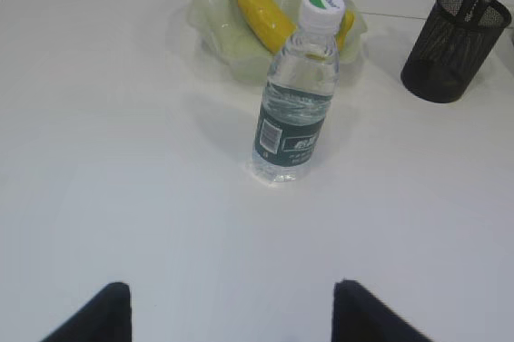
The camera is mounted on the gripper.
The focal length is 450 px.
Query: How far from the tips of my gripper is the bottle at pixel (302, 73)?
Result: Approx. 27.5 centimeters
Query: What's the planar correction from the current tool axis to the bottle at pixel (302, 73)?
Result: Right by 5.9 centimeters / up by 3.5 centimeters
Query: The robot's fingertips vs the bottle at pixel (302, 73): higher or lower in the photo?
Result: Lower
